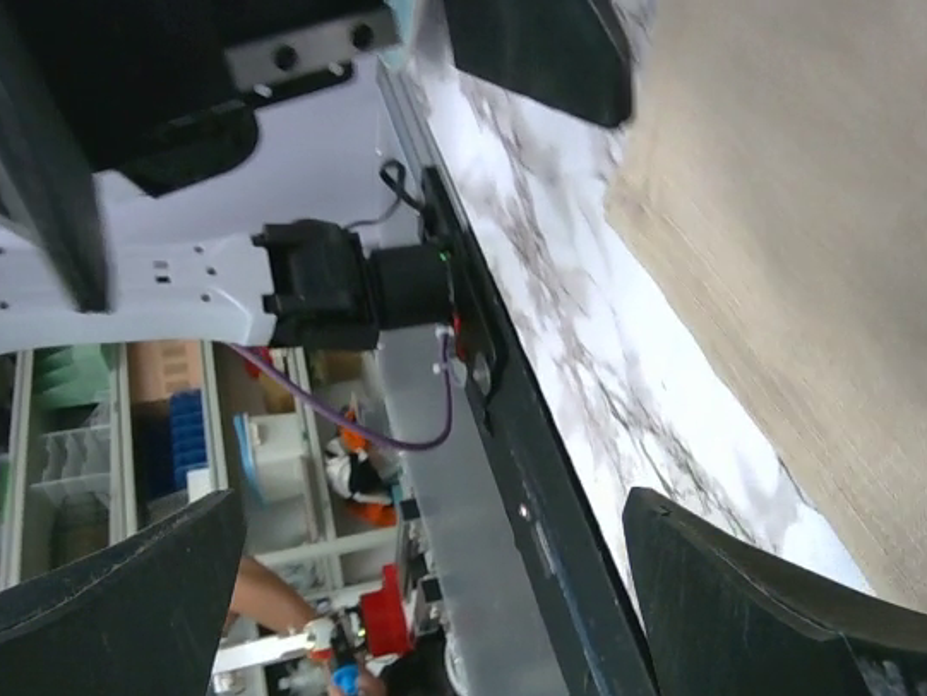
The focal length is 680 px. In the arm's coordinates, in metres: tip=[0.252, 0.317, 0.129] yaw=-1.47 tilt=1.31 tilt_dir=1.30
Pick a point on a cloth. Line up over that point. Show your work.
Cloth: pixel (806, 196)
Where the gripper would land: (844, 426)
Offset right in the picture ≈ -0.031 m
Offset up in the picture ≈ 0.053 m
Picture right, in the arm's axes = (cos(yaw), sin(yaw)) = (cos(-1.47), sin(-1.47)) = (0.101, -0.995)
Picture up, in the arm's axes = (-sin(yaw), cos(yaw)) = (0.995, 0.101)
Move = offset right * picture right + offset up * picture up = -0.031 * (0.101, -0.995) + 0.053 * (0.995, 0.101) = (0.050, 0.036) m
Goal = tip + move = (0.252, 0.317) + (0.050, 0.036) = (0.302, 0.353) m
Length of the move = sqrt(0.050^2 + 0.036^2) = 0.062 m
Lined up before moving (within 0.02 m)? 0.062 >= 0.02, so no
